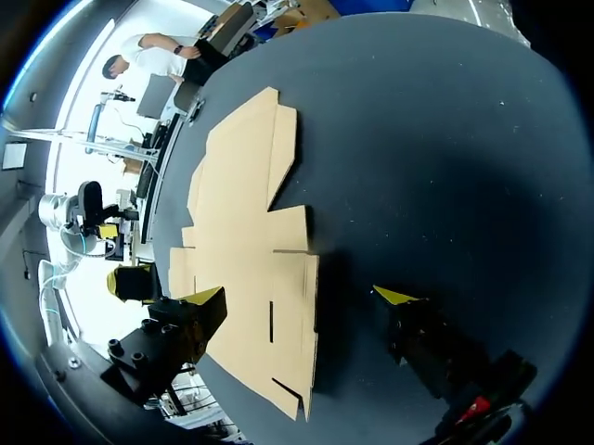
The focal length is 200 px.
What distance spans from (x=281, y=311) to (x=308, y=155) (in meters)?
0.141

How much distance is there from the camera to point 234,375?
0.202 metres

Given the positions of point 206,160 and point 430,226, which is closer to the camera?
point 430,226

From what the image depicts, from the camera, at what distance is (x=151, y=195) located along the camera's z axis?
105.5 centimetres

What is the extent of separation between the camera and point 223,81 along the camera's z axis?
37.7cm

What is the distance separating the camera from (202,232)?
0.919 ft

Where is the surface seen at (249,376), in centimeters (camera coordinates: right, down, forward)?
(-6.3, 19.2, 18.3)

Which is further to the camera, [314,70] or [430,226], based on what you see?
[314,70]

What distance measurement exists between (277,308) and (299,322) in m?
0.027

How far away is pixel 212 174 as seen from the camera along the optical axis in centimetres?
28.8

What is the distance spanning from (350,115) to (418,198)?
0.296 ft

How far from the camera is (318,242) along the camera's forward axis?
0.149 metres

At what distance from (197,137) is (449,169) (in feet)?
1.570

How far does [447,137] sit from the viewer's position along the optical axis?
0.093 metres

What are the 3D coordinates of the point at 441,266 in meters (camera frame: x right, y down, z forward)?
(0.085, 0.026, 0.092)

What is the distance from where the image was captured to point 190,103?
1.274 m

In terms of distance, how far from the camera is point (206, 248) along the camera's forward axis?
266 mm

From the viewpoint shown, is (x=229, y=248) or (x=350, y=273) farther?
(x=229, y=248)

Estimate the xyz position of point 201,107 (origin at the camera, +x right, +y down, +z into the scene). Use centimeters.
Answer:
(-27.9, -33.2, 43.7)

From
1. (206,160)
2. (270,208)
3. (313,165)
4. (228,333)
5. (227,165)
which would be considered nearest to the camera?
(313,165)

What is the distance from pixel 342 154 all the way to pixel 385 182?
43 millimetres

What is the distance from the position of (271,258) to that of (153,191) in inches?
52.49

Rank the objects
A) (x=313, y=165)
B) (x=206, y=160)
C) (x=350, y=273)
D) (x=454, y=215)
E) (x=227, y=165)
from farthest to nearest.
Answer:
(x=206, y=160) → (x=227, y=165) → (x=313, y=165) → (x=350, y=273) → (x=454, y=215)
